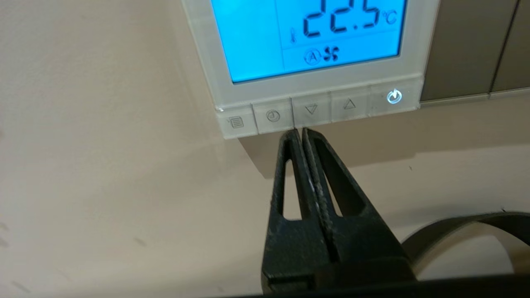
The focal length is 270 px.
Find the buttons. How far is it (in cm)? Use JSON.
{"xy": [311, 109], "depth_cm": 11.0}
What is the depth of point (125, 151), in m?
0.139
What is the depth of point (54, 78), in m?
0.114
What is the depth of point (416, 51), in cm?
9.7
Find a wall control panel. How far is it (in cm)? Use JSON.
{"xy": [215, 54], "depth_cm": 9.5}
